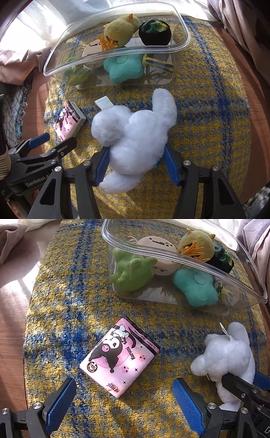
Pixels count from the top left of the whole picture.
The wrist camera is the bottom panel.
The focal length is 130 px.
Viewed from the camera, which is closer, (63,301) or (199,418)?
(199,418)

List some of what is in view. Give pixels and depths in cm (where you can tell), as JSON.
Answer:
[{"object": "green plush", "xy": [130, 267], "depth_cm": 13.2}, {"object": "beige round toy", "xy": [157, 243], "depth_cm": 16.2}, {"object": "pink tissue pack", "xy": [118, 357], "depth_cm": 12.5}, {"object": "yellow chick", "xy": [198, 246], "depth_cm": 14.0}, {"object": "teal star", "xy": [195, 287], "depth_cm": 16.7}, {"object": "bin", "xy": [248, 261]}]

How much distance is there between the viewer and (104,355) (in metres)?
0.123

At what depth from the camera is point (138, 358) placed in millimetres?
128

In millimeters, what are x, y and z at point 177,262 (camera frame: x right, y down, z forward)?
(34, -52, 89)

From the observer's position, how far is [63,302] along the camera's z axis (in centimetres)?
15.6

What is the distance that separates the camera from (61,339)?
14.2cm

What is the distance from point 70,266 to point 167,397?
0.776 ft

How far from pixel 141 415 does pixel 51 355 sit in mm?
137

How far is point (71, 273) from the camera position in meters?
0.168

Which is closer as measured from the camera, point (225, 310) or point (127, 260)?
point (127, 260)

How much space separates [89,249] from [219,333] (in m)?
0.259

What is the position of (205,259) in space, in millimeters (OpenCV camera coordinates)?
(102, -102, 149)

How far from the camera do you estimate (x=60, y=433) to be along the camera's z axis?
0.109 metres

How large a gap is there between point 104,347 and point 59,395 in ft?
0.212

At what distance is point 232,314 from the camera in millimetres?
203

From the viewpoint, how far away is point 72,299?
15.9 cm

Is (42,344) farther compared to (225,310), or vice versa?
(225,310)
